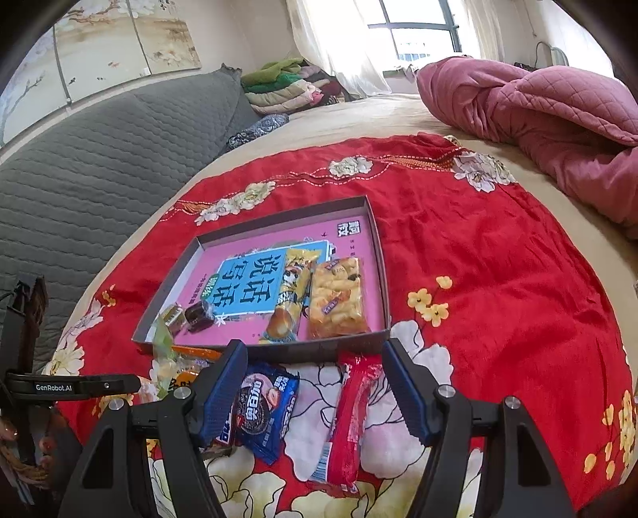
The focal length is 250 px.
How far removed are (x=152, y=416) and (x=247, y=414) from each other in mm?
120

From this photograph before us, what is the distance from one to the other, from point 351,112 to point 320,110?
0.44 metres

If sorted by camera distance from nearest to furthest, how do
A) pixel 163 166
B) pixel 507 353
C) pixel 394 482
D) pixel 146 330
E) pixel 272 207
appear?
pixel 394 482 → pixel 507 353 → pixel 146 330 → pixel 272 207 → pixel 163 166

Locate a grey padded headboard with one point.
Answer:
(100,159)

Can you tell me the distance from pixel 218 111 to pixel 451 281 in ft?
5.01

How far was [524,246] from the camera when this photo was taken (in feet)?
0.69

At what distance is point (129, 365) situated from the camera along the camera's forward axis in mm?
237

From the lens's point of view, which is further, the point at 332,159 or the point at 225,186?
the point at 225,186

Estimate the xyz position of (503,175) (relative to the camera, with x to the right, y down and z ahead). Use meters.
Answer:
(0.350, -0.193, 0.327)

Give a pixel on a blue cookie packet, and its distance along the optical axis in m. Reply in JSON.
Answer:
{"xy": [267, 411], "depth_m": 0.163}

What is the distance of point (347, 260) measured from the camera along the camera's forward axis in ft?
0.77

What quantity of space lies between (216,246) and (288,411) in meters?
0.32

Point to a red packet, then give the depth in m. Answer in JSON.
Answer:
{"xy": [351, 418], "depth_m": 0.137}

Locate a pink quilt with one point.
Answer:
(538,112)

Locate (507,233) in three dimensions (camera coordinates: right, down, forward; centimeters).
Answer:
(24.0, -5.8, 23.5)

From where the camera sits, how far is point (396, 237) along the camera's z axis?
0.28m

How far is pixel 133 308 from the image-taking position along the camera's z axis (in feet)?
1.17

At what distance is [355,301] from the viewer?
0.20 m

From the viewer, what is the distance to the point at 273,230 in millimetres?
374

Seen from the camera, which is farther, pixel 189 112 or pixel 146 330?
pixel 189 112

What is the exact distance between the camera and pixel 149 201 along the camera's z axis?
29.09 inches

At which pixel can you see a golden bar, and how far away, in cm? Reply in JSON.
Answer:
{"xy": [337, 299], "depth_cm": 20.2}
